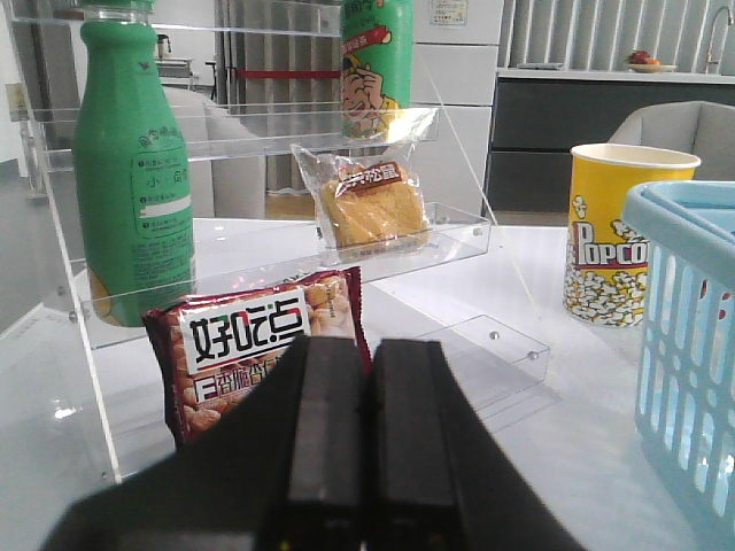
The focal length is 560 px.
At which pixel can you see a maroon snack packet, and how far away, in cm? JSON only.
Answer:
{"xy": [260, 343], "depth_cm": 34.5}

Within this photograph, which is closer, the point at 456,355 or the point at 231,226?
the point at 456,355

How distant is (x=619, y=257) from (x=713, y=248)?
11.84 inches

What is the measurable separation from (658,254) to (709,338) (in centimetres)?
6.6

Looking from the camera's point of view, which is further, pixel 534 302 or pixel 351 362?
pixel 534 302

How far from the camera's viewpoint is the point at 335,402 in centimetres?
9.2

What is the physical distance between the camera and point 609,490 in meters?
0.38

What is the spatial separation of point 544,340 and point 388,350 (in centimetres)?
49.9

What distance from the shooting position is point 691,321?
331 millimetres

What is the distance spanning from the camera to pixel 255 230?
895 mm

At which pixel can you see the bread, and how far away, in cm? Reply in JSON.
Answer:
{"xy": [370, 204], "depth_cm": 46.0}

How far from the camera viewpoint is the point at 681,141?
162.6 centimetres

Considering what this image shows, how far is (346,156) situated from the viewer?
483 millimetres

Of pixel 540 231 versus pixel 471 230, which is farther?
pixel 540 231

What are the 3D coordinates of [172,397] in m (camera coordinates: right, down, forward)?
(-0.112, 0.085, 0.324)

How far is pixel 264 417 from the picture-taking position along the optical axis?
0.279 ft

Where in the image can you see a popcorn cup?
(620,231)

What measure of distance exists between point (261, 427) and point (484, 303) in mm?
588

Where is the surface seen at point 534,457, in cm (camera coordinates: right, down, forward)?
(11.8, 14.8, 40.4)

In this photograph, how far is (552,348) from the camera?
555mm
